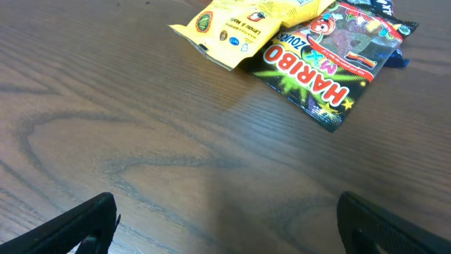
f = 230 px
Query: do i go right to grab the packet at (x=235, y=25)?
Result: Yep
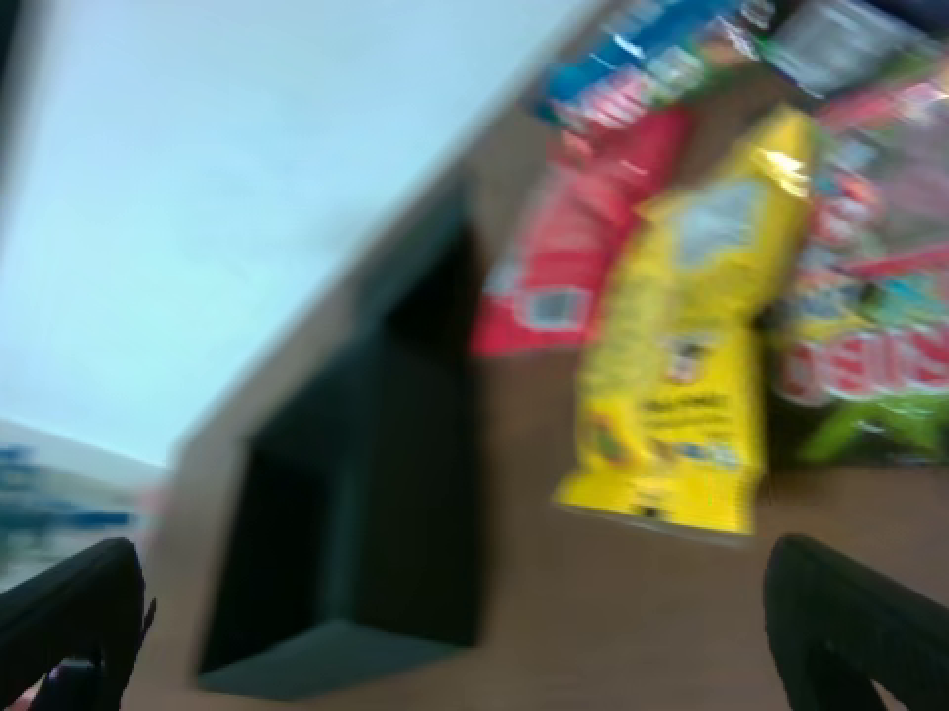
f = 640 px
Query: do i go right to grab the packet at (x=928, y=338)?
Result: Yep
